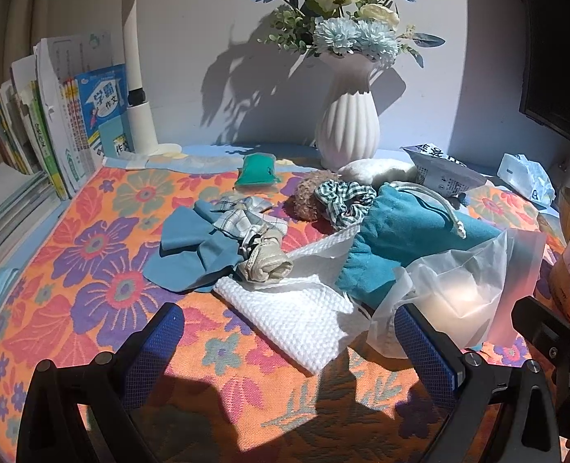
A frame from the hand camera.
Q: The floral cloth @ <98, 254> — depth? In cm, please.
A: 21.0
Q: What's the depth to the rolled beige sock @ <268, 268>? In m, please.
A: 0.156
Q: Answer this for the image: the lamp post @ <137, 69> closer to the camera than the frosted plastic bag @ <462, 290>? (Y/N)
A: N
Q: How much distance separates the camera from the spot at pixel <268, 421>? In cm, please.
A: 10.8
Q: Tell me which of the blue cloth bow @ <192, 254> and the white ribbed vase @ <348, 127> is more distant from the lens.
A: white ribbed vase
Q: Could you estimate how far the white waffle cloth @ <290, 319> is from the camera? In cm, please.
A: 15.0
